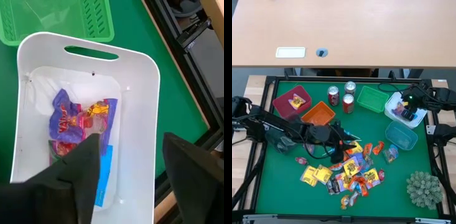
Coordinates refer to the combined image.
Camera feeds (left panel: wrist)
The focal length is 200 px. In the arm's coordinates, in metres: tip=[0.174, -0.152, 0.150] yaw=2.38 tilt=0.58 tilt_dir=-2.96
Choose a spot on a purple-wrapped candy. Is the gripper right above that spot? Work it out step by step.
Purple-wrapped candy: at (82, 121)
Spot straight below the gripper: (76, 138)
Offset right in the picture ≈ 0.002 m
Offset up in the picture ≈ 0.020 m
Picture right, in the arm's axes = (cos(yaw), sin(yaw)) = (cos(2.38), sin(2.38)) = (-0.724, 0.690)
Picture up, in the arm's axes = (-sin(yaw), cos(yaw)) = (-0.690, -0.724)
Move = offset right * picture right + offset up * picture up = 0.002 * (-0.724, 0.690) + 0.020 * (-0.690, -0.724) = (-0.015, -0.013) m
New position = tip + move = (0.174, -0.152) + (-0.015, -0.013) = (0.159, -0.165) m
Distance to move = sqrt((-0.015)^2 + (-0.013)^2) = 0.01985 m
Lined up (within 0.02 m)? 0.01985 < 0.02, so yes
